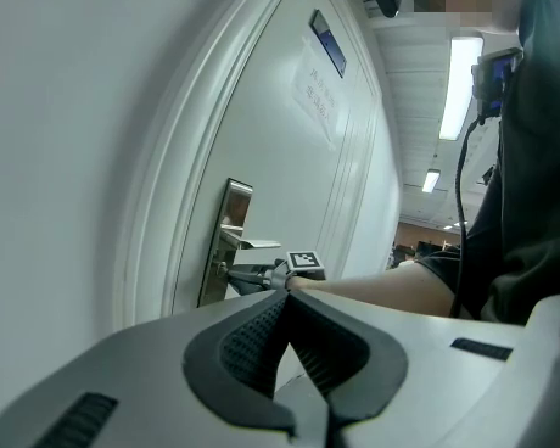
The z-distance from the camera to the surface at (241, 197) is 415 millimeters.
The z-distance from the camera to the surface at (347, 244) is 1082 millimeters.
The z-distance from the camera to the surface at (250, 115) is 373 millimeters.
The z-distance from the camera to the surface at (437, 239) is 4013 millimeters.
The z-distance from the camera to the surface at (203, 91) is 266 millimeters.
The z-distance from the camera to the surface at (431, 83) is 1037 millimeters.
